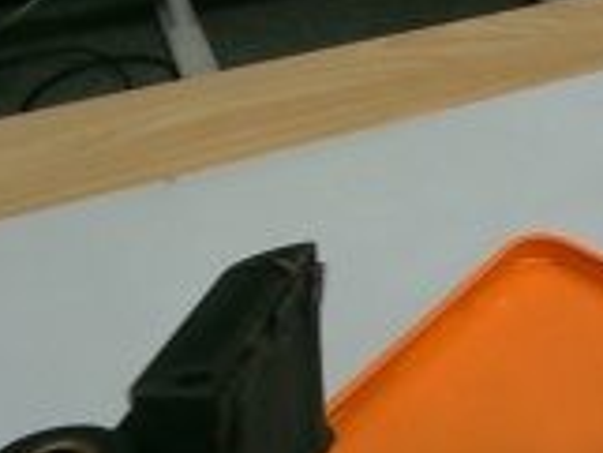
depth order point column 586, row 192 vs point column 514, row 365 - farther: point column 586, row 192
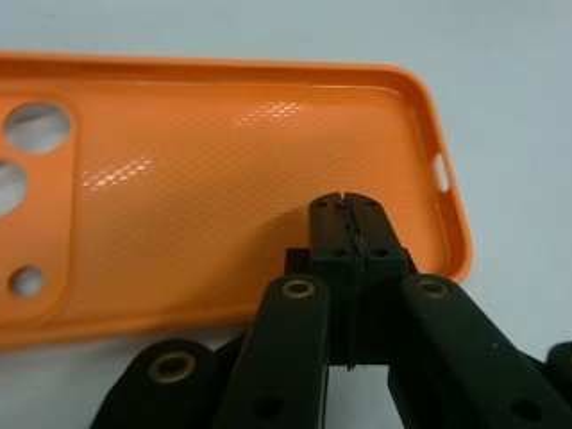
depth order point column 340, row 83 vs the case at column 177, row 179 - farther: point column 340, row 83
